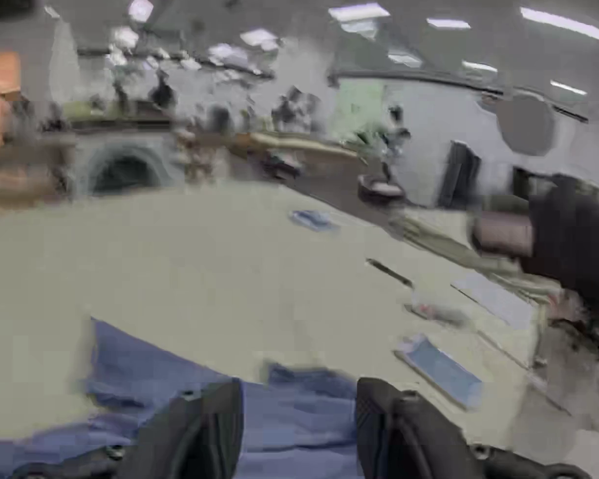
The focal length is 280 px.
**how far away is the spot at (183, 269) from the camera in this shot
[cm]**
About 51.1 centimeters.

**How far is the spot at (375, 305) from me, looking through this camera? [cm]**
About 51.2 centimeters.

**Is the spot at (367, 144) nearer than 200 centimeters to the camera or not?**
No.

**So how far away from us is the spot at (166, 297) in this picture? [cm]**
About 42.5 centimeters.

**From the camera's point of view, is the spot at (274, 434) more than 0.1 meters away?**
Yes.

